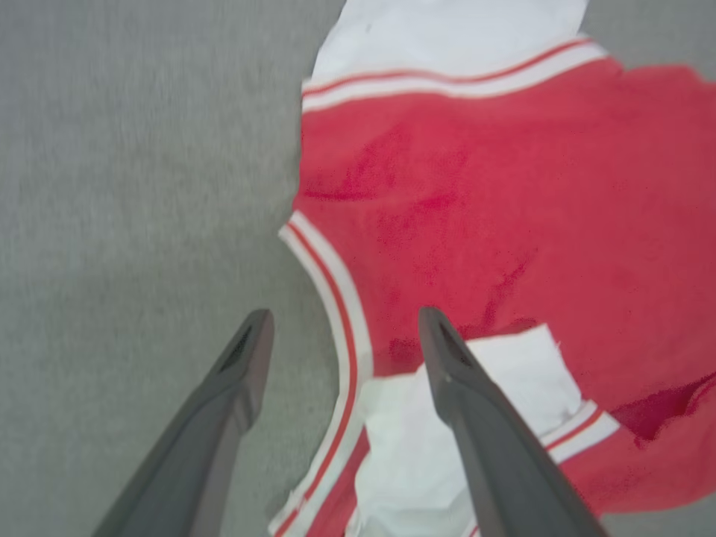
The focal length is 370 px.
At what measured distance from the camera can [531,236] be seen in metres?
0.21

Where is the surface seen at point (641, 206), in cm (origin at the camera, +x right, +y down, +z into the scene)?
(16.9, -3.7, 21.6)

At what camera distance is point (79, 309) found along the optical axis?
7.33 inches

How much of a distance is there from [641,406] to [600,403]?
0.95 inches

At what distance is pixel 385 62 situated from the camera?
0.21 meters

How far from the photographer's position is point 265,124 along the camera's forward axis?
0.20 meters

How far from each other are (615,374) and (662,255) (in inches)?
2.93

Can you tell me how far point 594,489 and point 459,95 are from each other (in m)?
0.23

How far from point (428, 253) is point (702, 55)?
247mm

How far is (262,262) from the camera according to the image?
19.4 cm

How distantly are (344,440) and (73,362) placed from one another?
5.69 inches

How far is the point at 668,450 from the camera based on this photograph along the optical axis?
0.20m

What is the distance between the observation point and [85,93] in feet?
0.66

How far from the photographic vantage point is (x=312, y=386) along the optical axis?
19.0 centimetres

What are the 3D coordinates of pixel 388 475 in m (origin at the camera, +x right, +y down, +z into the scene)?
(0.015, 0.104, 0.186)

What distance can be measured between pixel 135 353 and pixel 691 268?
31.3 centimetres

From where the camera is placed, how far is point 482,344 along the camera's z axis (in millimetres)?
201

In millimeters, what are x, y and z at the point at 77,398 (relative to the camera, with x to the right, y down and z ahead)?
(-142, 66, 182)
